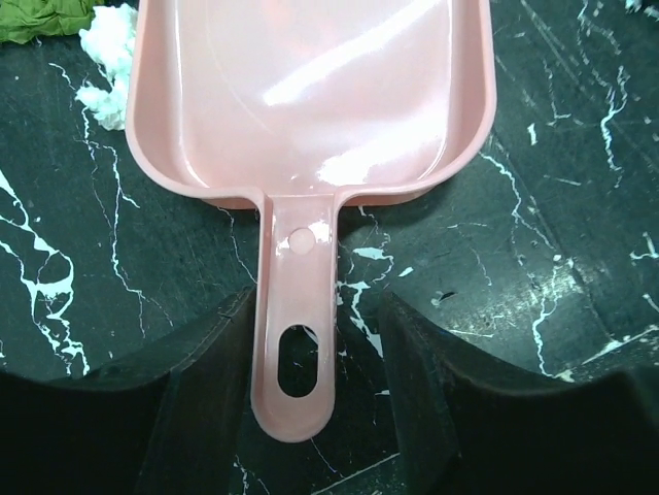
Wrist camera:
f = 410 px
Operator: Suppose the white scrap located at x=108, y=41 and the pink dustpan located at x=296, y=110 switched positions. On which side of the white scrap located at x=108, y=41 would the pink dustpan located at x=296, y=110 then be, left or right?
Robot: left
Operator: Which of the pink dustpan located at x=296, y=110 or the white scrap located at x=108, y=41 does not have the other one to its right, from the camera's view?
Robot: the pink dustpan
